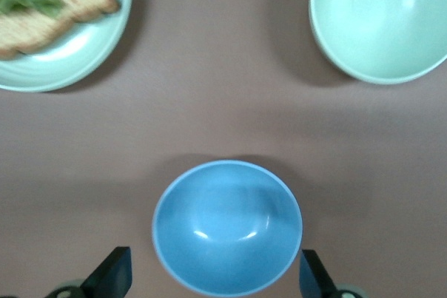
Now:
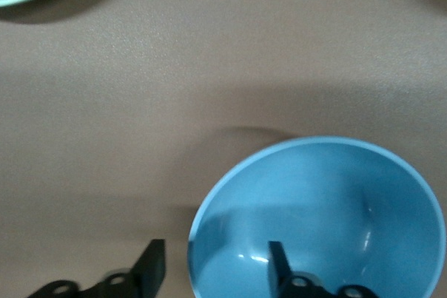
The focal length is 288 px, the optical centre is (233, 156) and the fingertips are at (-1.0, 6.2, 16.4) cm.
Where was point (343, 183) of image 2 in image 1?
[252, 189]
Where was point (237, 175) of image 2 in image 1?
[185, 178]
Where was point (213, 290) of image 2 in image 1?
[167, 247]
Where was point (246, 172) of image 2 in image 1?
[192, 177]
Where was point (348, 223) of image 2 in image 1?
[258, 213]
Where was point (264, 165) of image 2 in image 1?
[204, 173]
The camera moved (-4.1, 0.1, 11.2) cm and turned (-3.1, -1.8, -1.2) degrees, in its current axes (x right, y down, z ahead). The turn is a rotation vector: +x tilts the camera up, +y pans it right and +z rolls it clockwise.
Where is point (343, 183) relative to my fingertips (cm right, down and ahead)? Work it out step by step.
Match in image 1: (252, 189)
Lens distortion: small
With the camera's turn undone = (252, 189) rotated by (3.1, 1.8, 1.2) degrees = (260, 174)
Parallax in x = 260 − 343 = -83 px
Pixels from centre = 260 − 233 = 27 px
Depth = (focal length × move right − pixels from centre × move ahead) ÷ parallax = (288 × (-4.1) − 27 × 11.2) ÷ (-83) = (-1180.8 − 302.4) ÷ (-83) = -1483.2 ÷ (-83) = 17.9 cm
Right of the camera = (x − centre x) × depth ÷ focal length = (343 − 233) × 17.9 ÷ 288 = 6.8 cm
Down from the camera = (y − centre y) × depth ÷ focal length = (183 − 156) × 17.9 ÷ 288 = 1.7 cm
From the fingertips = (right, down, depth) − fingertips = (6.8, 1.7, 17.9) − (-1.0, 6.2, 16.4) = (7.8, -4.5, 1.5) cm
Is that point where the fingertips would close? no
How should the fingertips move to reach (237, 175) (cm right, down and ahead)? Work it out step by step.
Match in image 1: (185, 178)
Lens distortion: small
With the camera's turn undone = (185, 178) rotated by (3.1, 1.8, 1.2) degrees = (194, 161)
Parallax in x = 194 − 237 = -43 px
Pixels from centre = 194 − 233 = -39 px
Depth = (focal length × move right − pixels from centre × move ahead) ÷ parallax = (288 × (-4.1) − (-39) × 11.2) ÷ (-43) = (-1180.8 − (-436.8)) ÷ (-43) = -744 ÷ (-43) = 17.3 cm
Right of the camera = (x − centre x) × depth ÷ focal length = (237 − 233) × 17.3 ÷ 288 = 0.2 cm
Down from the camera = (y − centre y) × depth ÷ focal length = (175 − 156) × 17.3 ÷ 288 = 1.1 cm
From the fingertips = (right, down, depth) − fingertips = (0.2, 1.1, 17.3) − (-1.0, 6.2, 16.4) = (1.2, -5.1, 0.9) cm
Is that point where the fingertips would close? no
